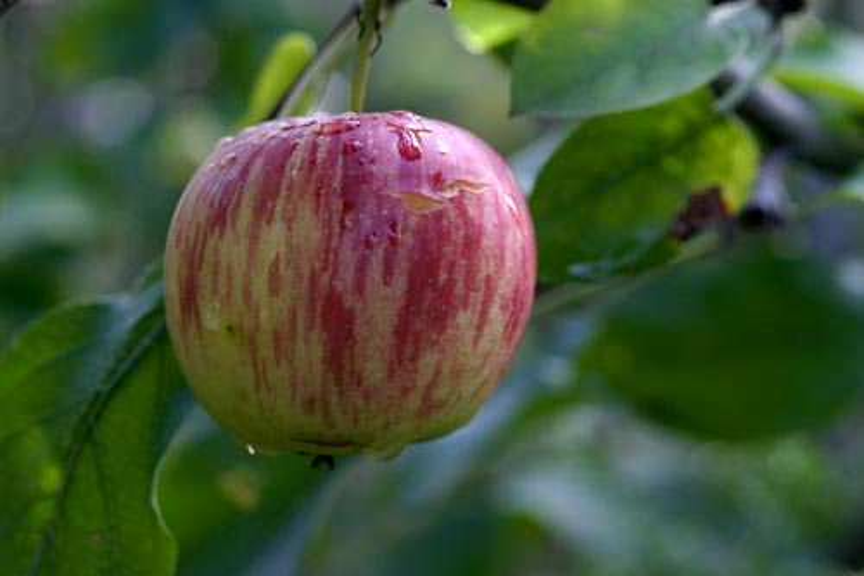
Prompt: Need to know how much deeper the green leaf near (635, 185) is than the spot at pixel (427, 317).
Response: Approx. 9.2 centimeters.

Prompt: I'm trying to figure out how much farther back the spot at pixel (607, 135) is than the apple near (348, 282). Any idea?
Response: Approx. 8.9 centimeters.

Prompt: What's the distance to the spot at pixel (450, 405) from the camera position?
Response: Approx. 38.1 centimeters.

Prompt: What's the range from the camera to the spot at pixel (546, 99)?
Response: Approx. 40.5 centimeters.

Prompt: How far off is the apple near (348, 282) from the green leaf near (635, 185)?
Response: Approx. 11.7 centimeters.

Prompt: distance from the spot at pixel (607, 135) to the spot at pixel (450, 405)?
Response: Approx. 10.1 centimeters.

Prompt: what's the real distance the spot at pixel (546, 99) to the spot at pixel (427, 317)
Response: Approx. 6.0 centimeters.

